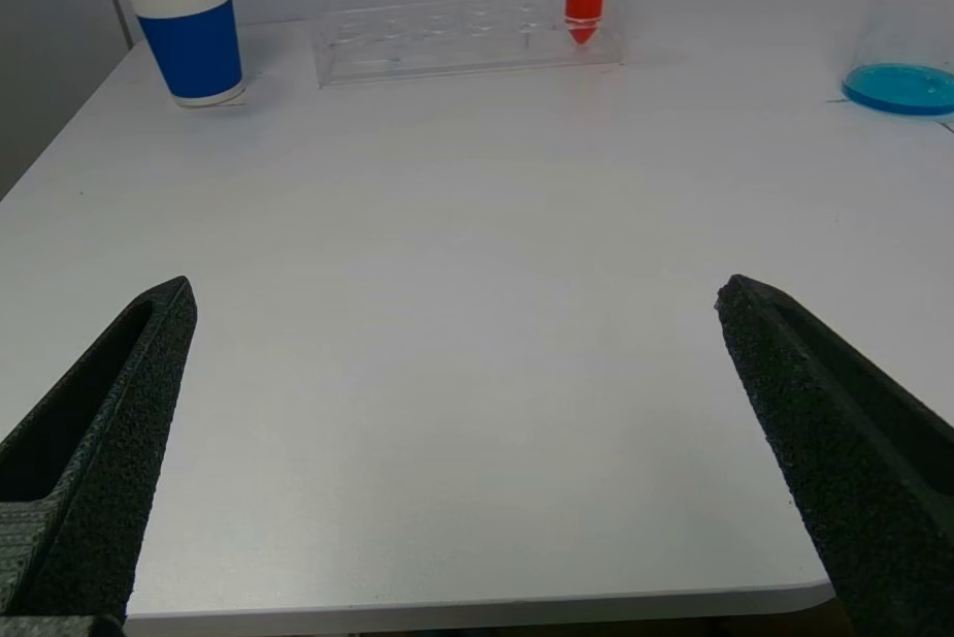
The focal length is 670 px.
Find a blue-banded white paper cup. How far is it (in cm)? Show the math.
Pixel: (182, 5)
Edge pixels: (146, 37), (235, 26)
Size in the image = √((235 − 146)² + (37 − 26)²) = 90 px
Physical size ≈ 6.6 cm
Distance from the camera = focal length × physical size / size in the image = 670 × 6.6 / 90 = 49.1 cm
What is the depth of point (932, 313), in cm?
29.2
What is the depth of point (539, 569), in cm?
21.9
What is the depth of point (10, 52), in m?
0.749
